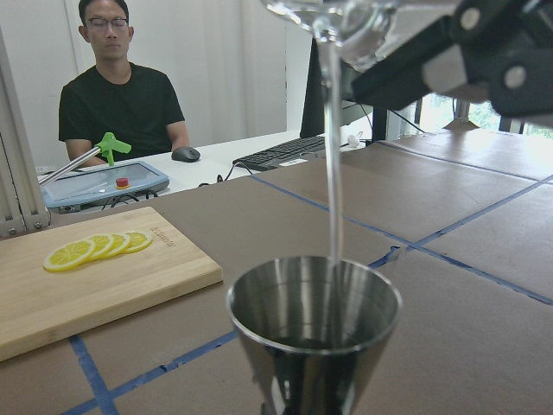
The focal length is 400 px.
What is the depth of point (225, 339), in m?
0.37
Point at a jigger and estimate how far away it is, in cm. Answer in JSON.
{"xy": [314, 326], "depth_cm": 15.3}
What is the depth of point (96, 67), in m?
1.63
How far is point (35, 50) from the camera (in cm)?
212.1
